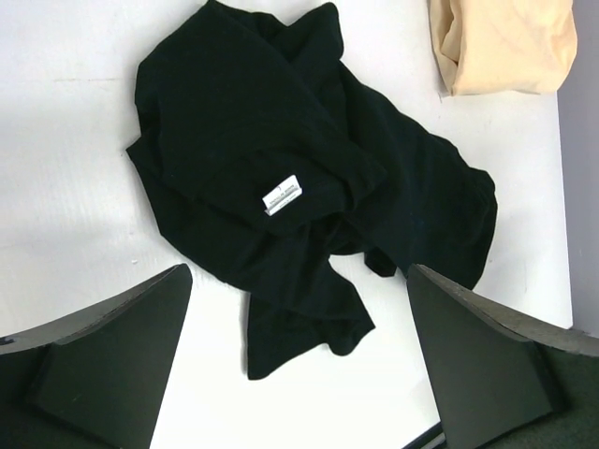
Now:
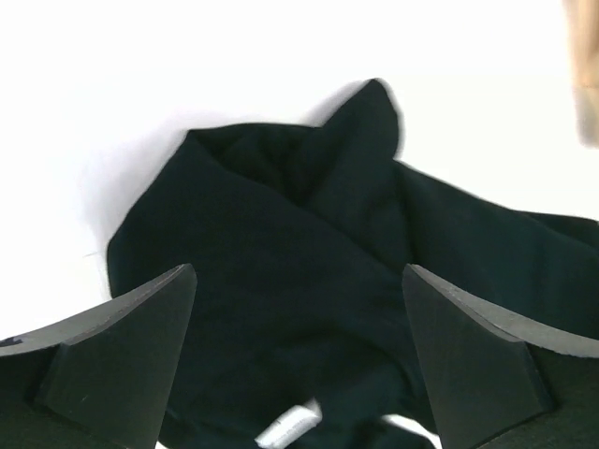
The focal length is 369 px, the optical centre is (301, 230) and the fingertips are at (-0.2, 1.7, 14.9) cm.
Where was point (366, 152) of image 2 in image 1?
[323, 48]
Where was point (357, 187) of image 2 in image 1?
[316, 71]
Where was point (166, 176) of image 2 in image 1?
[194, 20]
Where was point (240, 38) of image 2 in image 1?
out of view
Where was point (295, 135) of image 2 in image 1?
[277, 25]
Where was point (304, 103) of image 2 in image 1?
[278, 12]
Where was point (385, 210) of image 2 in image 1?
[333, 88]
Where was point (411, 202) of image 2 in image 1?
[349, 88]
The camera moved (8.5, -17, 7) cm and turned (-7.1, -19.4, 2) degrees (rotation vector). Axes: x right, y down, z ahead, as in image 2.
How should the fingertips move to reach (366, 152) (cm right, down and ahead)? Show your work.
In image 1: (323, 48)
Lens distortion: small
Without the rotation = (323, 48) rotated by (7.1, 19.4, -2) degrees = (455, -35)
Parallax in y = -35 - 152 = -187 px
Pixels from centre = -35 - 230 = -265 px
Depth = (focal length · move down - pixels from centre · move ahead) / parallax = (369 · (-17) - (-265) · 7) / (-187) = (-6273 - (-1855)) / (-187) = -4418 / (-187) = 23.6 cm
Right of the camera = (x - centre x) · depth / focal length = (366 - 301) · 23.6 / 369 = 4.2 cm
Down from the camera = (y - centre y) · depth / focal length = (152 - 230) · 23.6 / 369 = -5.0 cm
From the fingertips = (right, down, depth) - fingertips = (4.2, -5.0, 23.6) - (-0.2, 1.7, 14.9) = (4.4, -6.7, 8.7) cm
Between the fingers? no
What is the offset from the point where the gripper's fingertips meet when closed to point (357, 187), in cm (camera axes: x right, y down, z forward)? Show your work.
In image 1: (316, 71)
Lens distortion: small
Without the rotation = (316, 71) rotated by (7.1, 19.4, -2) degrees = (446, -5)
Parallax in y = -5 - 187 = -192 px
Pixels from centre = -5 - 230 = -235 px
Depth = (focal length · move down - pixels from centre · move ahead) / parallax = (369 · (-17) - (-235) · 7) / (-192) = (-6273 - (-1645)) / (-192) = -4628 / (-192) = 24.1 cm
Right of the camera = (x - centre x) · depth / focal length = (357 - 301) · 24.1 / 369 = 3.7 cm
Down from the camera = (y - centre y) · depth / focal length = (187 - 230) · 24.1 / 369 = -2.8 cm
From the fingertips = (right, down, depth) - fingertips = (3.7, -2.8, 24.1) - (-0.2, 1.7, 14.9) = (3.9, -4.5, 9.2) cm
Between the fingers? no
